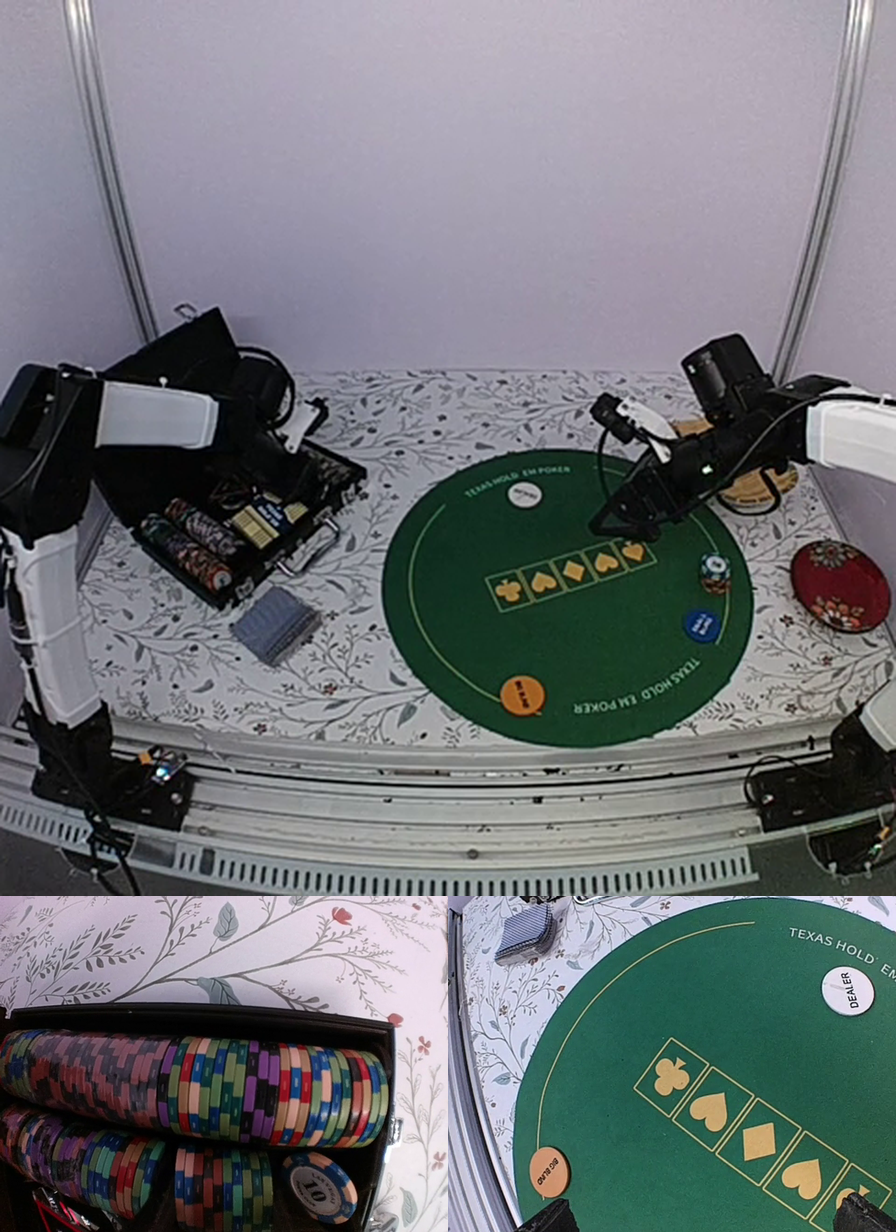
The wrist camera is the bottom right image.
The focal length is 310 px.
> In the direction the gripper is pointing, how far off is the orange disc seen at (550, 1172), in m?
0.124
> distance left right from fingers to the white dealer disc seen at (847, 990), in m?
right 0.125
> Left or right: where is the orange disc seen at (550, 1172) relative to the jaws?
left
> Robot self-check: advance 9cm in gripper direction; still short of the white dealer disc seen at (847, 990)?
Yes
